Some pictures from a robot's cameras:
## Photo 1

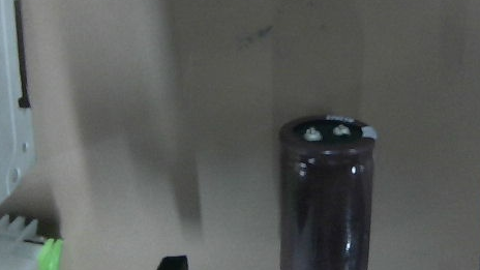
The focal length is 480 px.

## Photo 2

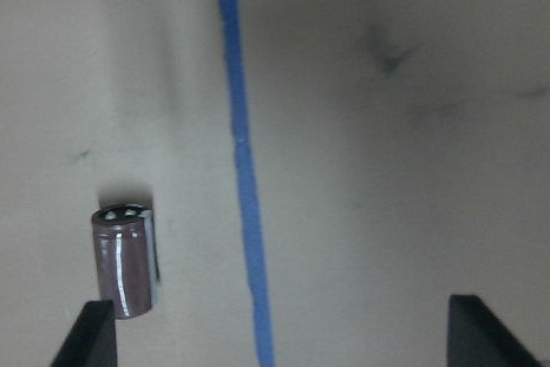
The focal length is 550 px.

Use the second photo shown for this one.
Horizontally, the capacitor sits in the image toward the left.
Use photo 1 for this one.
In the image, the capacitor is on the right.
